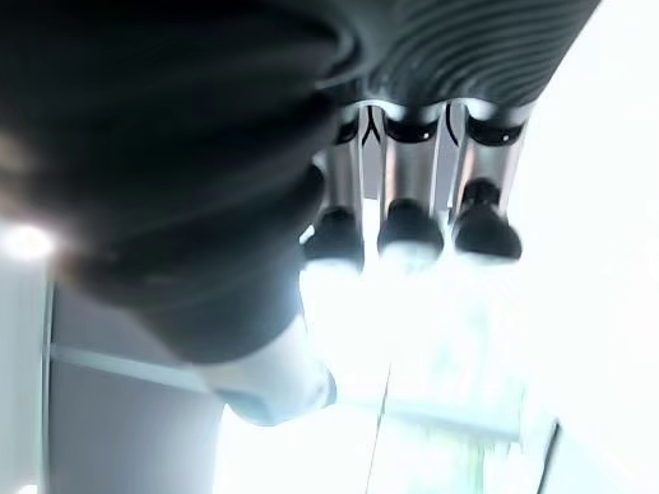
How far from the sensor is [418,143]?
12.5cm

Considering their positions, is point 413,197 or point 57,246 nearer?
point 57,246

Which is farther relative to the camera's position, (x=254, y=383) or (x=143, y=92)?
(x=254, y=383)

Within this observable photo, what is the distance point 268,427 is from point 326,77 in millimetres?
128

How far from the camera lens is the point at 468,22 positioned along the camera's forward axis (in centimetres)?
7.1

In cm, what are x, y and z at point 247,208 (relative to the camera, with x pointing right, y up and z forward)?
(-1.4, 0.6, 6.6)

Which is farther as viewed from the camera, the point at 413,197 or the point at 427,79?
the point at 413,197

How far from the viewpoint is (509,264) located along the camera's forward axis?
12.9cm

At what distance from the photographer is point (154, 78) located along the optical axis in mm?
51

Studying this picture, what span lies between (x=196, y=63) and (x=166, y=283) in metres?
0.038

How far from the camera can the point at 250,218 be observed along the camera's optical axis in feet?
0.221

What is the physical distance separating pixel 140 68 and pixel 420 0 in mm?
46

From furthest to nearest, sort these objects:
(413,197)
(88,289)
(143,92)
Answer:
1. (413,197)
2. (88,289)
3. (143,92)

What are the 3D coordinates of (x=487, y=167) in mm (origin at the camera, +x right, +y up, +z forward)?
(52, 26, 127)

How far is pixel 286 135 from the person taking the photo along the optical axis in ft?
0.205

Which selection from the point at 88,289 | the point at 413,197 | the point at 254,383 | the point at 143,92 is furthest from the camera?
the point at 413,197

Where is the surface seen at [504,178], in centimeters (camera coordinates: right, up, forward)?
(6.0, 2.3, 13.2)

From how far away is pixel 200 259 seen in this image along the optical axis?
69mm

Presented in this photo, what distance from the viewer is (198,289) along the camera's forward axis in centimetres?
7.3

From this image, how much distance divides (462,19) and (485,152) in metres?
0.059

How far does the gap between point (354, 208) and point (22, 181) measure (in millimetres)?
102

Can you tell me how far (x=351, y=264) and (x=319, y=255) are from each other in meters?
0.012

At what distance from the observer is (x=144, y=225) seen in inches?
2.46
